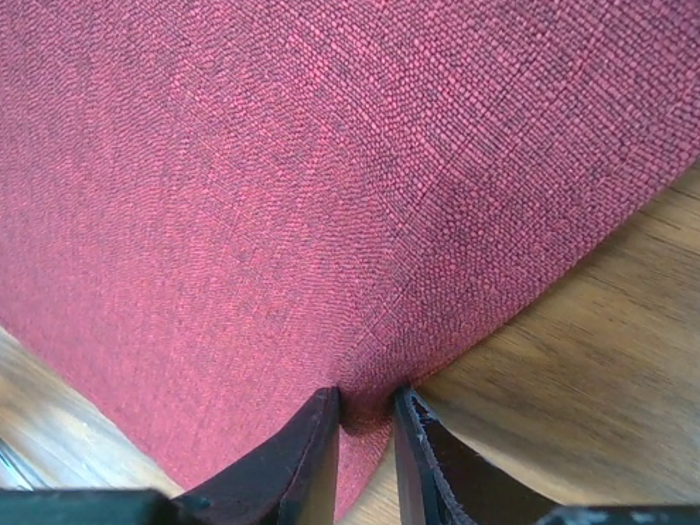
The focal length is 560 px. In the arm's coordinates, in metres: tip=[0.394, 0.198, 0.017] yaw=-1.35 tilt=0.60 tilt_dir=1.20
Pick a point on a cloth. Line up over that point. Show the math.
Cloth: at (238, 198)
Spot straight below the gripper: (368, 394)
Error right in the picture: about -0.039 m
Error up in the picture: about 0.048 m
Picture right, in the arm's axes = (cos(yaw), sin(yaw)) = (cos(-1.35), sin(-1.35)) = (0.219, -0.976)
Picture up, in the arm's axes = (-sin(yaw), cos(yaw)) = (0.976, 0.219)
Move = error right * picture right + error up * picture up = -0.039 * (0.219, -0.976) + 0.048 * (0.976, 0.219) = (0.038, 0.049) m
New position = tip + move = (0.394, 0.198) + (0.038, 0.049) = (0.432, 0.247) m
Length of the move = sqrt(0.038^2 + 0.049^2) = 0.062 m
Lined up before moving (within 0.02 m)? 0.062 >= 0.02, so no
